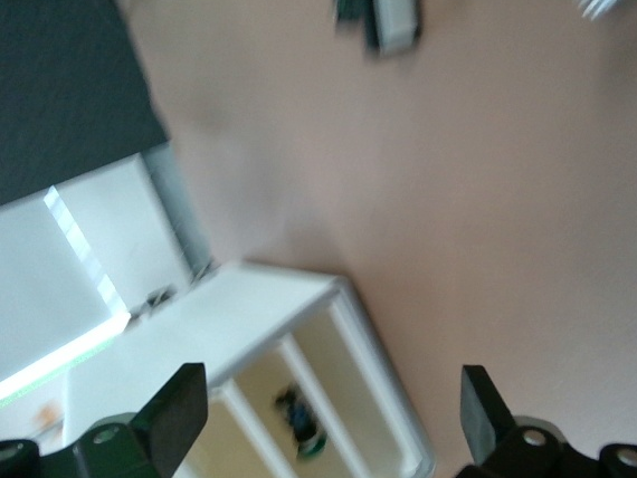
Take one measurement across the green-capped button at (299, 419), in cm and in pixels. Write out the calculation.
Physical size ≈ 8.2 cm
Endpoints: (285, 389), (315, 453)
Size in the image = √((315 - 285)² + (453 - 389)²) = 71 px
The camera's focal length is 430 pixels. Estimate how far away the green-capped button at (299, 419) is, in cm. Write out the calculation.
Depth = focal length · physical size / size in the image = 430 · 8.2 / 71 = 49.7 cm
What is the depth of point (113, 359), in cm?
53.3
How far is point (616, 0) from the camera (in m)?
0.175
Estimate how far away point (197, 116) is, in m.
0.575
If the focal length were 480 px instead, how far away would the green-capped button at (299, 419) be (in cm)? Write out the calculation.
Depth = focal length · physical size / size in the image = 480 · 8.2 / 71 = 55.4 cm
